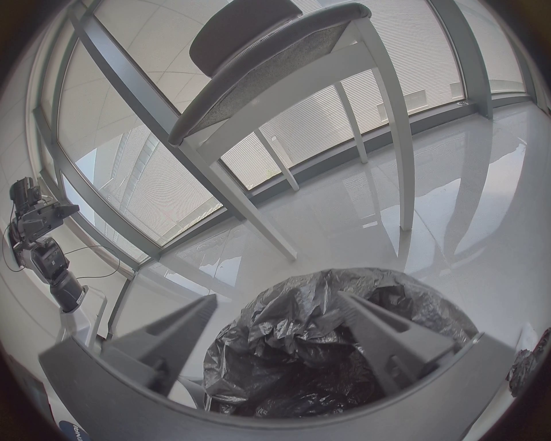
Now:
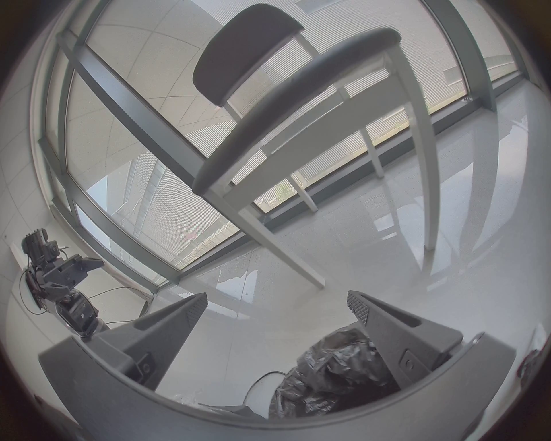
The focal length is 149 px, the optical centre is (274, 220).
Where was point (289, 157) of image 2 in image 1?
[259, 109]
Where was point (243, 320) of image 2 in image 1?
[215, 293]
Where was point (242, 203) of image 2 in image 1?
[214, 157]
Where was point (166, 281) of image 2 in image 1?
[148, 257]
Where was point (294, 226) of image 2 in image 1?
[275, 204]
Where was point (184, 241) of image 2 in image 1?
[166, 216]
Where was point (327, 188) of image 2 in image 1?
[311, 169]
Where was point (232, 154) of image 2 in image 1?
[206, 103]
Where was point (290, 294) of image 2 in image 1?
[262, 268]
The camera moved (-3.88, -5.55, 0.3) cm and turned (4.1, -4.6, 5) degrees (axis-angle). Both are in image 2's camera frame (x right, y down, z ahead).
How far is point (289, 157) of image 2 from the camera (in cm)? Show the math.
In image 1: (259, 109)
Lens distortion: too large to triangulate
Depth ≈ 18.6 cm
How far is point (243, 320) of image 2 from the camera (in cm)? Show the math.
In image 1: (215, 293)
Lens distortion: too large to triangulate
Depth ≈ 53.9 cm
